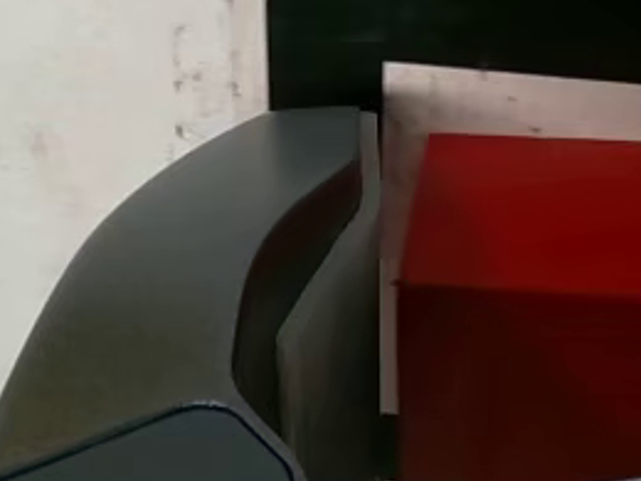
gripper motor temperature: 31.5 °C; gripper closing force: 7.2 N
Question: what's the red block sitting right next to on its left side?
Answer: the grey gripper finger

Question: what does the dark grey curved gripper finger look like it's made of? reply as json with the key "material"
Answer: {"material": "plastic"}

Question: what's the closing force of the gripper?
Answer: 7.2 N

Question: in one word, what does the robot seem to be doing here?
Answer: grasping

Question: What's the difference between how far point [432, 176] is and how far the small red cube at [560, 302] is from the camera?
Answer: 2.4 centimetres

